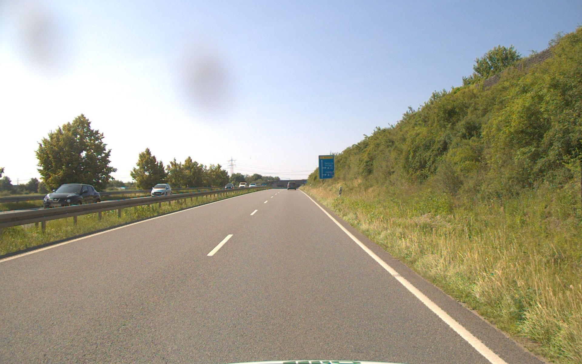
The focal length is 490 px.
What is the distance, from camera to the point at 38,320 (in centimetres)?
530

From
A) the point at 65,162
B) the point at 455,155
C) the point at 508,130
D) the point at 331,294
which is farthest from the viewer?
the point at 65,162

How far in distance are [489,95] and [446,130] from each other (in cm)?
261

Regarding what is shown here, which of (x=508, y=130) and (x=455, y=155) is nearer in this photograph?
(x=508, y=130)

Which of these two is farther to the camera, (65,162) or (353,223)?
(65,162)

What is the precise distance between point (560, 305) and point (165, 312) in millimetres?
4270

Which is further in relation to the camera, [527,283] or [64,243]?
[64,243]

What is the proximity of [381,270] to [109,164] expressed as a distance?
4485cm

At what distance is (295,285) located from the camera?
7224 millimetres

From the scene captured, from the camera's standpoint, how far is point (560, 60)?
1582 cm

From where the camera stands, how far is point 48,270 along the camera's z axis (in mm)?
8257

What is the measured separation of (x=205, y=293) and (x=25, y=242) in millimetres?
7490

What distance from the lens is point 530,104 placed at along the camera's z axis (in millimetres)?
14043

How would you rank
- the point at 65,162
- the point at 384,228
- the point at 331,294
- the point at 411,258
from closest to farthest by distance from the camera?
the point at 331,294, the point at 411,258, the point at 384,228, the point at 65,162

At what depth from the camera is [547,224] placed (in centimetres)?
1138

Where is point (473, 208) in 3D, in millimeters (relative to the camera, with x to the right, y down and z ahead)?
(5845, 932, 16105)

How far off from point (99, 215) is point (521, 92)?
1516 cm

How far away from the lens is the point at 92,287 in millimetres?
6953

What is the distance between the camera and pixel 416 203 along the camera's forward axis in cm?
2177

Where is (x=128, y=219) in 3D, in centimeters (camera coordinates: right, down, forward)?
(-633, 147, 1848)

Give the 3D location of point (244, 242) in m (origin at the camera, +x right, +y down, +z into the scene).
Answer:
(-1.27, 1.50, 12.24)

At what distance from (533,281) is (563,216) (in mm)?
6105

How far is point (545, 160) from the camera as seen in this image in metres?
13.4
